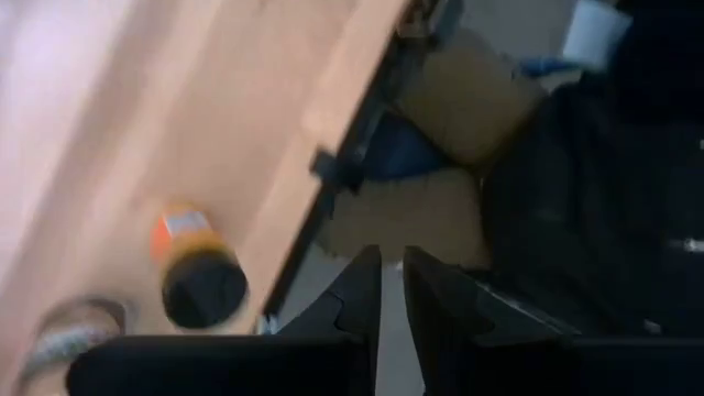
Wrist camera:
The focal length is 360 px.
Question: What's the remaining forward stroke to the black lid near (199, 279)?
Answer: 6.5 cm.

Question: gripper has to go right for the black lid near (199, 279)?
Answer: No.

